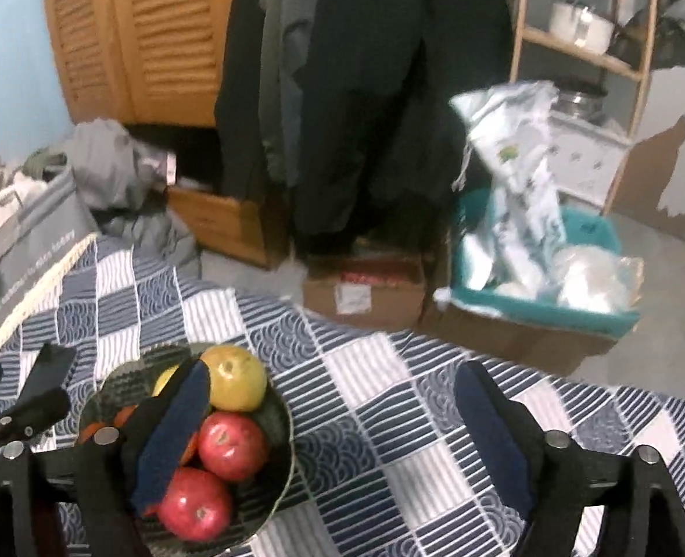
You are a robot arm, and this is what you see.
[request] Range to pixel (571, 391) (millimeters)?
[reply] 344 mm.
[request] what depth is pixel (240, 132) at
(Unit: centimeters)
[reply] 60.2 cm.
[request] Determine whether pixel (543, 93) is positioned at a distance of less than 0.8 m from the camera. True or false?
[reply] True.
